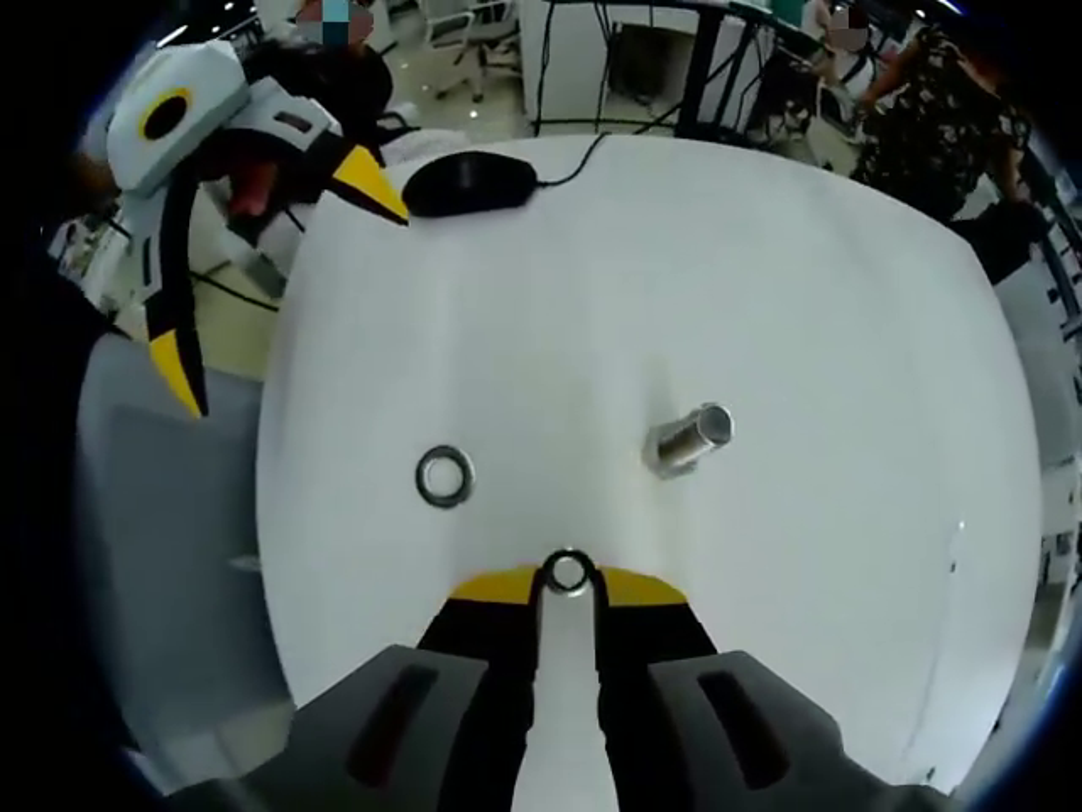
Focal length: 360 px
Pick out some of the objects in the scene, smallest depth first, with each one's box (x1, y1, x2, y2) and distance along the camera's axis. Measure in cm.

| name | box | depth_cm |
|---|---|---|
| silver metal bolt | [644, 403, 734, 479] | 16.0 |
| black computer mouse | [402, 151, 538, 218] | 22.8 |

